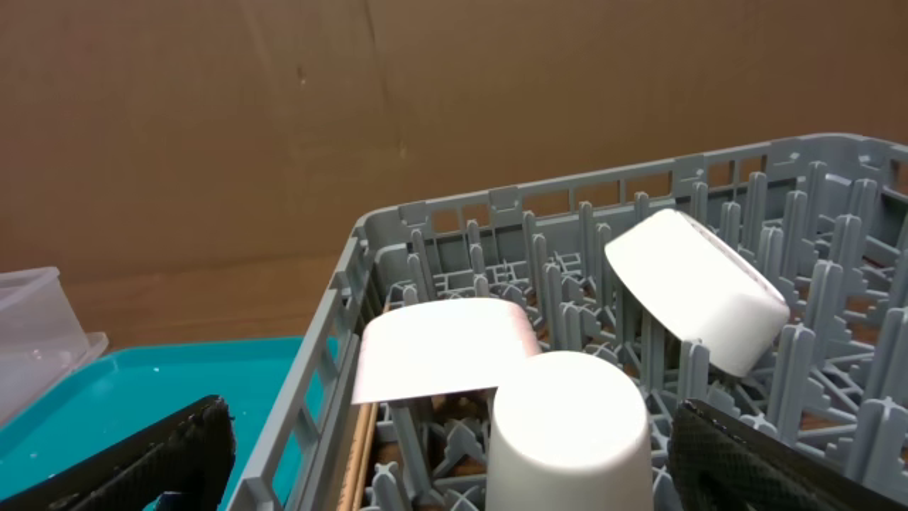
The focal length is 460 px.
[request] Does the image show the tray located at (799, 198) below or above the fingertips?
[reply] above
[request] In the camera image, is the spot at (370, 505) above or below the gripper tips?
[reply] below
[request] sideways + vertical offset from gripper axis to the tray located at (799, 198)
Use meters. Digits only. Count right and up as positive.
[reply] (0.31, -0.05)
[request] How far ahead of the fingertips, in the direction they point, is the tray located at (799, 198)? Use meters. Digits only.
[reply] 0.32
